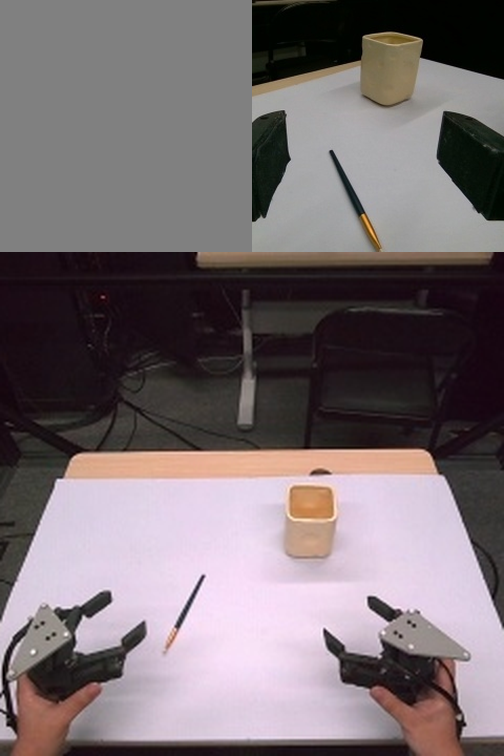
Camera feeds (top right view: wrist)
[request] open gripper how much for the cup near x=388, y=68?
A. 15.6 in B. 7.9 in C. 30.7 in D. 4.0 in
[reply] D
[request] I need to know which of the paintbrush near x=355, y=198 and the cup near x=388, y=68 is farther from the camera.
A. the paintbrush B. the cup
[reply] B
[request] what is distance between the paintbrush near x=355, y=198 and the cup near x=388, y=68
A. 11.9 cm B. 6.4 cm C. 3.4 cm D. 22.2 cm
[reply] D
